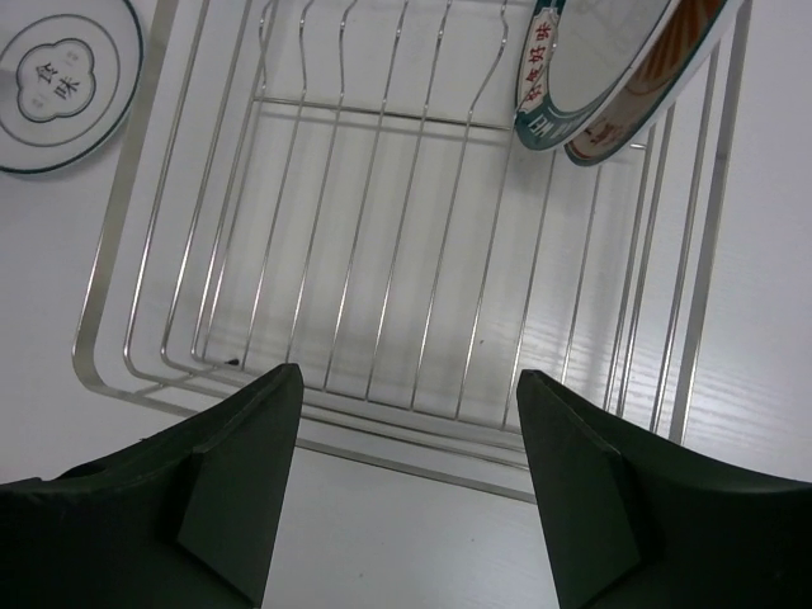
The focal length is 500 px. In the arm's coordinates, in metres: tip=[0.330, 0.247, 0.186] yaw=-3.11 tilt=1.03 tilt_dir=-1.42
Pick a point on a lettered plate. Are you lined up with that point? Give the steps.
Lettered plate: pixel (543, 95)
Going straight down, the gripper lands at: (461, 388)
Error right in the picture ≈ 0.059 m
Error up in the picture ≈ 0.177 m
Picture right, in the arm's axes = (cos(yaw), sin(yaw)) = (cos(-3.11), sin(-3.11)) = (-1.000, -0.032)
Picture up, in the arm's axes = (-sin(yaw), cos(yaw)) = (0.032, -1.000)
Move = error right * picture right + error up * picture up = 0.059 * (-1.000, -0.032) + 0.177 * (0.032, -1.000) = (-0.053, -0.179) m
Target = tip + move = (0.330, 0.247) + (-0.053, -0.179) = (0.277, 0.068) m
Distance to move = sqrt((-0.053)^2 + (-0.179)^2) = 0.187 m
Lined up (within 0.02 m)? 0.187 >= 0.02, so no
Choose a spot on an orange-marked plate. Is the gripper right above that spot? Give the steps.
Orange-marked plate: pixel (623, 137)
Going straight down, the gripper lands at: (461, 388)
Error right in the picture ≈ 0.085 m
Error up in the picture ≈ 0.108 m
Picture right, in the arm's axes = (cos(yaw), sin(yaw)) = (cos(-3.11), sin(-3.11)) = (-1.000, -0.032)
Picture up, in the arm's axes = (-sin(yaw), cos(yaw)) = (0.032, -1.000)
Move = error right * picture right + error up * picture up = 0.085 * (-1.000, -0.032) + 0.108 * (0.032, -1.000) = (-0.082, -0.111) m
Target = tip + move = (0.330, 0.247) + (-0.082, -0.111) = (0.248, 0.136) m
Distance to move = sqrt((-0.082)^2 + (-0.111)^2) = 0.138 m
Lined up (within 0.02 m)? 0.138 >= 0.02, so no
